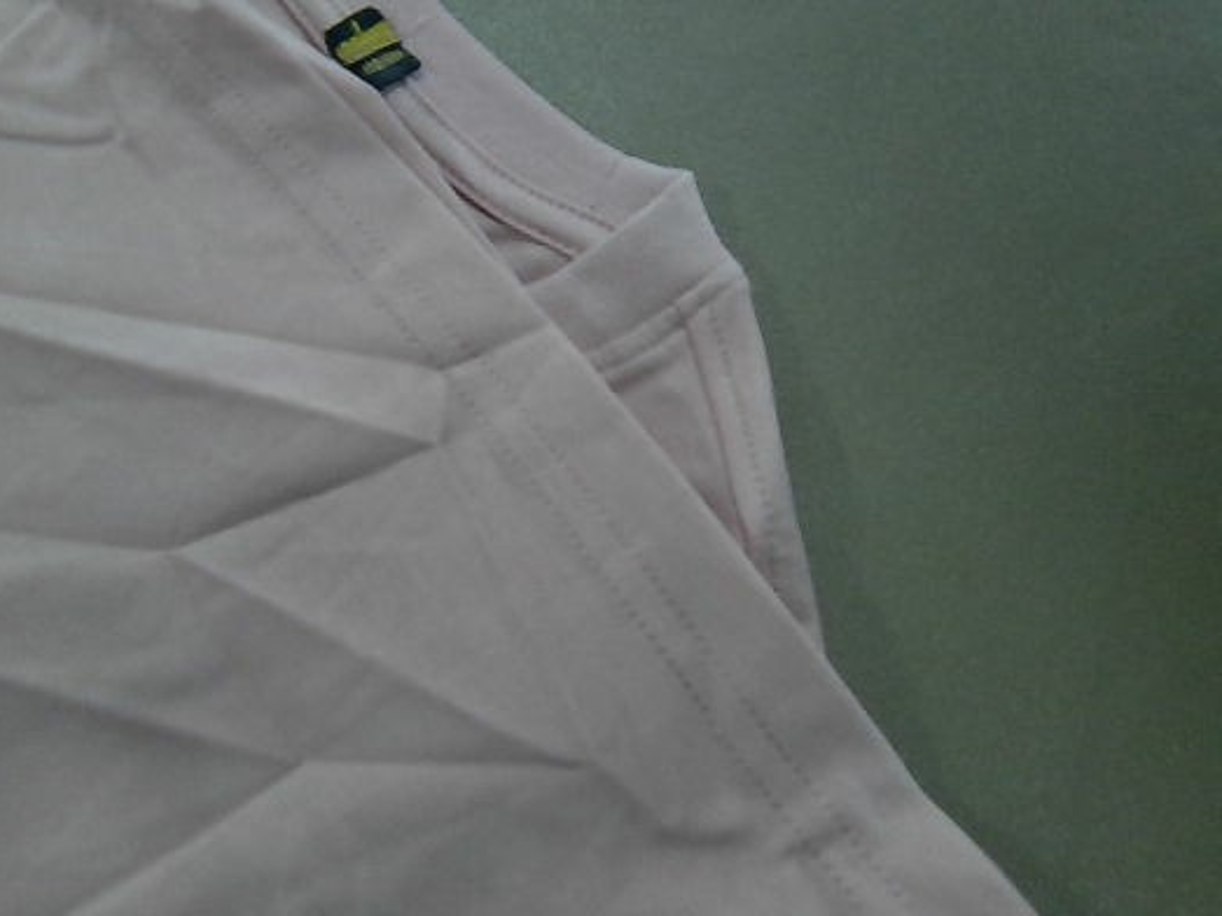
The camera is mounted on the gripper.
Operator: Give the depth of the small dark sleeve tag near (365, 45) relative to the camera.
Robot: Depth: 0.204 m.
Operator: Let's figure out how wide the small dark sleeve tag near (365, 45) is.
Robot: Best guess: 0.011 m.
